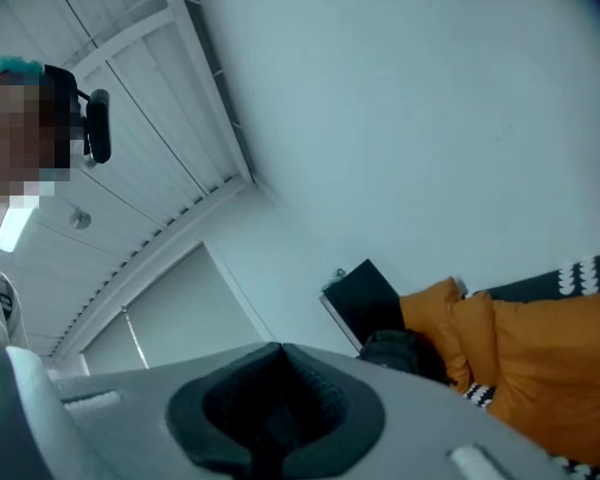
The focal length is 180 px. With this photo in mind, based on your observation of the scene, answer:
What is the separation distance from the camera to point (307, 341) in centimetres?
186.0

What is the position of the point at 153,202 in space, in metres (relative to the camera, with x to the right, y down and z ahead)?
(-1.888, -0.538, 1.885)

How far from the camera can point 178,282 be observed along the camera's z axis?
2167mm

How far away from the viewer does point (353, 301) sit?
1.252m

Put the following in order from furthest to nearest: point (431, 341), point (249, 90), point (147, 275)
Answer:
point (147, 275)
point (249, 90)
point (431, 341)

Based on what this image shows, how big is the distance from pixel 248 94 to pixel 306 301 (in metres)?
2.188

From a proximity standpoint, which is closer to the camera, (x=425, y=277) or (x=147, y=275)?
(x=425, y=277)

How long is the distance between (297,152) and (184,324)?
2474 millimetres

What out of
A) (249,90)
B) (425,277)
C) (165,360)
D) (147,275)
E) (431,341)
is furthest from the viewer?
(147,275)

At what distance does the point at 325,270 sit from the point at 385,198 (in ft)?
4.450

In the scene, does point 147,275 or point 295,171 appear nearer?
point 295,171

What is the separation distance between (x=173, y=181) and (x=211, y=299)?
5.322 feet

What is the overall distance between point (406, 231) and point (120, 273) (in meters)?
3.682

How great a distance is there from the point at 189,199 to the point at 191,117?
3.818 ft

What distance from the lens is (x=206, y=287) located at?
2149 millimetres

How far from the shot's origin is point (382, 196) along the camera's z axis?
0.930 meters

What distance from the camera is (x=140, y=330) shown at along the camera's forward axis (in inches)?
75.07

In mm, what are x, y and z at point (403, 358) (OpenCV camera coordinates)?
(453, 488, 619)

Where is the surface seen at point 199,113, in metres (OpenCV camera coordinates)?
(-1.044, -1.412, 1.568)

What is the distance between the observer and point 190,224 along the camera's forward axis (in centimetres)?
234.9

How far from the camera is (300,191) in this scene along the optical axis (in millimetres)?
1803

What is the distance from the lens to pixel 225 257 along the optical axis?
2.230 metres

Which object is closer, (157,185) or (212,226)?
(157,185)
